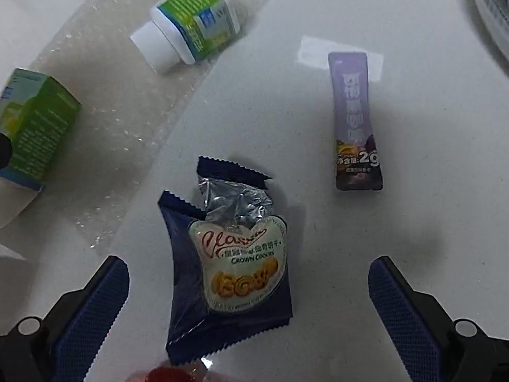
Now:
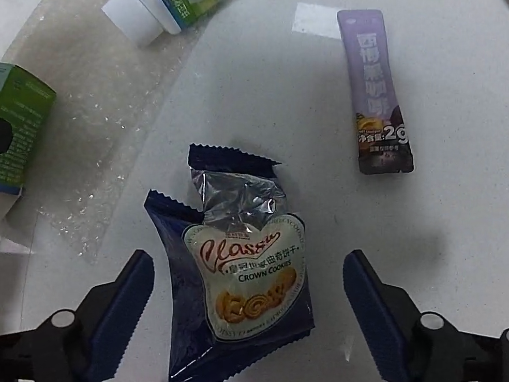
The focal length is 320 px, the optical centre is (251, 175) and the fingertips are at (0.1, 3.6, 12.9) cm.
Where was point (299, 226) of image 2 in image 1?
[282, 226]
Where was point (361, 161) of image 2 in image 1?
[338, 179]
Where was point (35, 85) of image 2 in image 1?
[64, 96]
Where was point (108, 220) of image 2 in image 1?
[122, 217]
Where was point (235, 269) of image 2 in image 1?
[229, 254]
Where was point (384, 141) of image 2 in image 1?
[358, 163]
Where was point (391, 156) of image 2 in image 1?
[364, 176]
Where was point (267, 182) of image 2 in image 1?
[259, 192]
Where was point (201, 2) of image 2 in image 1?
[214, 38]
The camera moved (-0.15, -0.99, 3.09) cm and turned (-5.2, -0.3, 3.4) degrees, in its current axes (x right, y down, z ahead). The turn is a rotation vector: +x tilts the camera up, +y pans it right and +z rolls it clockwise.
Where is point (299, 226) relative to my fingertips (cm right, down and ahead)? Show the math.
In image 1: (282, 226)
Lens distortion: small
With the camera's turn undone = (282, 226) rotated by (5.2, 0.3, -3.4) degrees = (285, 195)
Parallax in y = 195 - 226 = -31 px
Pixels from centre = 195 - 175 = 20 px
Depth = (focal length · move down - pixels from centre · move ahead) / parallax = (320 · (-0.99) - 20 · 3.09) / (-31) = (-316.8 - 61.8) / (-31) = -378.6 / (-31) = 12.2 cm
Right of the camera = (x - centre x) · depth / focal length = (299 - 251) · 12.2 / 320 = 1.8 cm
Down from the camera = (y - centre y) · depth / focal length = (226 - 175) · 12.2 / 320 = 1.9 cm
From the fingertips = (right, down, depth) - fingertips = (1.8, 1.9, 12.2) - (0.1, 3.6, 12.9) = (1.7, -1.7, -0.7) cm
Between the fingers? maybe
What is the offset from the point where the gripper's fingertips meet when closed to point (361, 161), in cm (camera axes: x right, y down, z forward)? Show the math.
In image 1: (338, 179)
Lens distortion: small
With the camera's turn undone = (338, 179) rotated by (5.2, 0.3, -3.4) degrees = (339, 145)
Parallax in x = 339 - 361 = -22 px
Pixels from centre = 339 - 251 = 88 px
Depth = (focal length · move right - pixels from centre · move ahead) / parallax = (320 · (-0.15) - 88 · 3.09) / (-22) = (-48 - 271.92) / (-22) = -319.92 / (-22) = 14.5 cm
Right of the camera ≈ 5.2 cm
Down from the camera ≈ -0.6 cm
From the fingertips = (right, down, depth) - fingertips = (5.2, -0.6, 14.5) - (0.1, 3.6, 12.9) = (5.1, -4.2, 1.6) cm
Between the fingers? no
